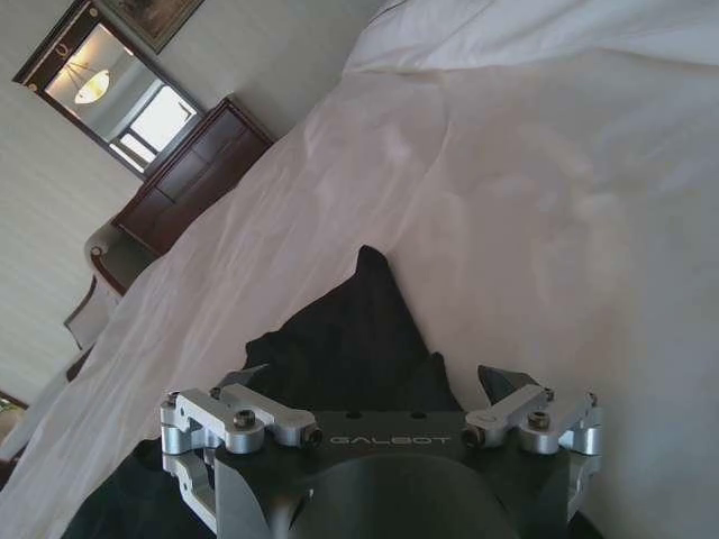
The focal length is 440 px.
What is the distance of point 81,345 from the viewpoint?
3552 mm

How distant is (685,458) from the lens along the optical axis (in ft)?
0.48

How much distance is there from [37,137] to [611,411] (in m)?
3.81

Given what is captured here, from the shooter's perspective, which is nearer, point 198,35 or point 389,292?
point 389,292

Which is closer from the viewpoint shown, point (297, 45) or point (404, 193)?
point (404, 193)

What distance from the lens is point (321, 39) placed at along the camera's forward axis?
310.8 cm

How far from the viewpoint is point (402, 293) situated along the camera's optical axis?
32.4 cm

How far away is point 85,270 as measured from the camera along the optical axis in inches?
136.26

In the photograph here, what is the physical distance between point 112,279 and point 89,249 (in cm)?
22.9

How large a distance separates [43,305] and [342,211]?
3.89 metres

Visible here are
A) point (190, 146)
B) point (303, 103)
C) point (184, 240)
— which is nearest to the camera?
point (184, 240)

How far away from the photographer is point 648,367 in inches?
6.84

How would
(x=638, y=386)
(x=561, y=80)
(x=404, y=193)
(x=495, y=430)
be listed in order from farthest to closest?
(x=404, y=193)
(x=561, y=80)
(x=638, y=386)
(x=495, y=430)

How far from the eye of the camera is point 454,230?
0.32 metres

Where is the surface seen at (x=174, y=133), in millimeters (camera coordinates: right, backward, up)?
(-1300, -3182, 1032)

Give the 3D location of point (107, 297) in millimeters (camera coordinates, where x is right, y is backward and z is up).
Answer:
(-1722, -3061, -157)

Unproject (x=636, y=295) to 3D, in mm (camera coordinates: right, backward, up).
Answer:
(127, -195, -10)

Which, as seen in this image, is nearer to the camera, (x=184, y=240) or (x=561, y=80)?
(x=561, y=80)

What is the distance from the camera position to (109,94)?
3.01m

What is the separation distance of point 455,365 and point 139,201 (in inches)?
122.16

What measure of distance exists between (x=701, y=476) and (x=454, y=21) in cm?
62.6

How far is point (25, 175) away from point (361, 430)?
3881 mm

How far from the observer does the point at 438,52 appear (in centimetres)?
64.1
